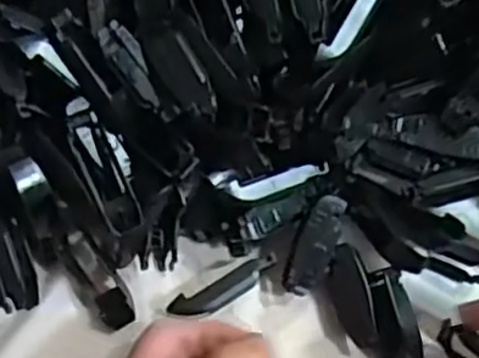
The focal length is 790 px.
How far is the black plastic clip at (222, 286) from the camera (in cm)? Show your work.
Edges: (168, 313), (274, 259)
Actual size ~ 5.7 cm
Size in pixels = sqrt((274 - 168)**2 + (313 - 259)**2) = 119 px
Depth = focal length * actual size / size in pixels = 790 * 5.7 / 119 = 37.8 cm
